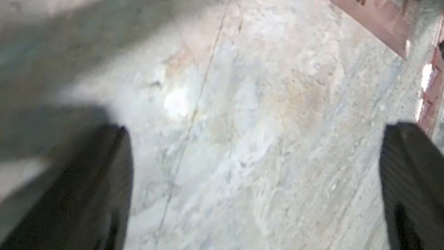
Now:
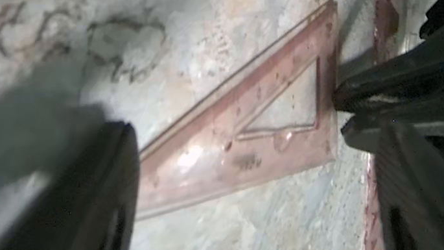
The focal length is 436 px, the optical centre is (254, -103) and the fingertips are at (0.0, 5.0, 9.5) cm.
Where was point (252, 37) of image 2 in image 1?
out of view
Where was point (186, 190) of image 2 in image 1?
out of view
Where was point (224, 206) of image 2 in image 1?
[330, 37]
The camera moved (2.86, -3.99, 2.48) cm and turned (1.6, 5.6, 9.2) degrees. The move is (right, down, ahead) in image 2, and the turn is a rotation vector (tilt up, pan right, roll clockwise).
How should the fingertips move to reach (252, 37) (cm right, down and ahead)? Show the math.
Same point in image 1: out of view, so can't triangulate
Estimated depth ≈ 13.5 cm
Right of the camera ≈ -0.1 cm
Down from the camera ≈ 4.1 cm
From the fingertips = (right, down, depth) - fingertips = (-0.1, 4.1, 13.5) - (0.0, 5.0, 9.5) = (-0.1, -0.9, 4.0) cm
Between the fingers? no
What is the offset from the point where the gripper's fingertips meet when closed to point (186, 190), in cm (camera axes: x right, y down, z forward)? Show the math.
Same point in image 1: out of view, so can't triangulate
Estimated depth ≈ 11.8 cm
Right of the camera ≈ -1.8 cm
Down from the camera ≈ 7.4 cm
From the fingertips = (right, down, depth) - fingertips = (-1.8, 7.4, 11.8) - (0.0, 5.0, 9.5) = (-1.8, 2.4, 2.3) cm
Between the fingers? no
